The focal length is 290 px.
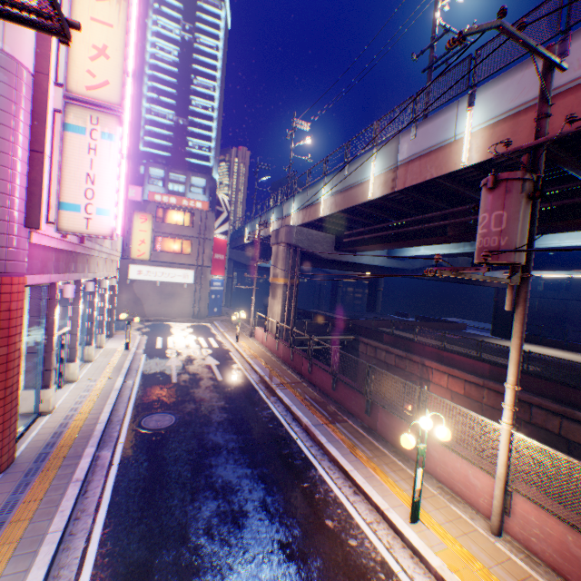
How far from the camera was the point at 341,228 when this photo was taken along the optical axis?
22094mm

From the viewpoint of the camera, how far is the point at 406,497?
695 cm

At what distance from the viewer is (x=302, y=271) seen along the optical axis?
175 feet

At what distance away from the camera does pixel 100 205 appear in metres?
7.92

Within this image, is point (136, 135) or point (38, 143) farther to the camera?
point (136, 135)

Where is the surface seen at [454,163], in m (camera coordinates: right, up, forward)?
(5.83, 4.51, 10.34)

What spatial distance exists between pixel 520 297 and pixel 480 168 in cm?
616

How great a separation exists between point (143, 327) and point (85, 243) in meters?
16.7

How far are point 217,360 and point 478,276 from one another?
15042mm

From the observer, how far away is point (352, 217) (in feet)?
59.8

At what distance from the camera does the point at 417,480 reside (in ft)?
20.3

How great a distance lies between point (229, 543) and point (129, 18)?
507 inches

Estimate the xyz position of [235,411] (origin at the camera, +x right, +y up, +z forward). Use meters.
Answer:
(-2.09, -4.61, 11.05)

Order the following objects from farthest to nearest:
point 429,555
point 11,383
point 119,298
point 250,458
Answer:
point 119,298, point 250,458, point 11,383, point 429,555

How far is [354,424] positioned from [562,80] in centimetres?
1167

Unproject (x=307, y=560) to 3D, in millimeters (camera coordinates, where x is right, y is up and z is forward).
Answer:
(311, -5001, 5379)

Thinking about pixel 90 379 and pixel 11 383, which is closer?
pixel 11 383

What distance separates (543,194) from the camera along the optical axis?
16.4 feet

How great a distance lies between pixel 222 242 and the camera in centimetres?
3394

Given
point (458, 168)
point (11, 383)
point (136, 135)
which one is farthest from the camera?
point (136, 135)

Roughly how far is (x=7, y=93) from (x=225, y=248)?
93.9ft

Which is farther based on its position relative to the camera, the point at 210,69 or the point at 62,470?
the point at 210,69

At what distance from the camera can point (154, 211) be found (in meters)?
29.5
